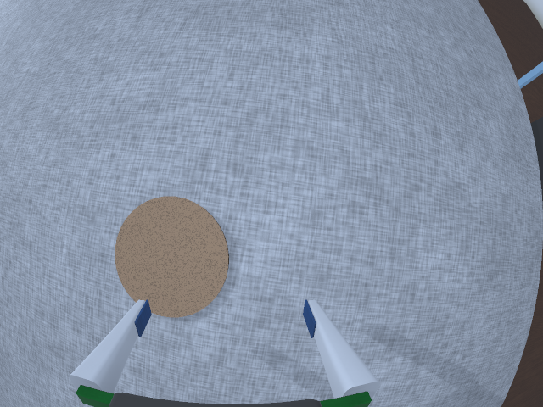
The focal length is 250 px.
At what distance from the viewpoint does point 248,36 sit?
210mm

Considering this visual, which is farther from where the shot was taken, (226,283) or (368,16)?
(368,16)

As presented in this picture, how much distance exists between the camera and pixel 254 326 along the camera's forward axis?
0.173 metres

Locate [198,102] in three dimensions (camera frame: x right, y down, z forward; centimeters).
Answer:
(-6.0, -8.7, 19.6)

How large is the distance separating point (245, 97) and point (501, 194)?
0.963 ft

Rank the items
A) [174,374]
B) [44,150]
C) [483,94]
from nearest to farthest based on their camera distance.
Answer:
[174,374] → [44,150] → [483,94]

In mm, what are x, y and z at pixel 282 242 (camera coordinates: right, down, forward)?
(9, 28, 183)

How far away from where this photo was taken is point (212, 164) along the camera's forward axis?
18.9cm

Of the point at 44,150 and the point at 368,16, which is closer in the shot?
the point at 44,150

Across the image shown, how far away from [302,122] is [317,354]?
18.6 centimetres

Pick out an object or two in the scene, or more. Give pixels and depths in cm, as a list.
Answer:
- coaster (171, 256): 17.3 cm

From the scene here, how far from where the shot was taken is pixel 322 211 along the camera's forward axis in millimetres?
188

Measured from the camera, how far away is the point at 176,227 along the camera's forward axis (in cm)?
17.7

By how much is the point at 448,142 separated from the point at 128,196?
0.984ft

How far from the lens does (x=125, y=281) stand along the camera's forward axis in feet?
0.552

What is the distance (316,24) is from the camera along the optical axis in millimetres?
216

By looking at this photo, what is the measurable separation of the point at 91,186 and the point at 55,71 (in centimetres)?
18.7

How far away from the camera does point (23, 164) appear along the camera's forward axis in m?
0.180
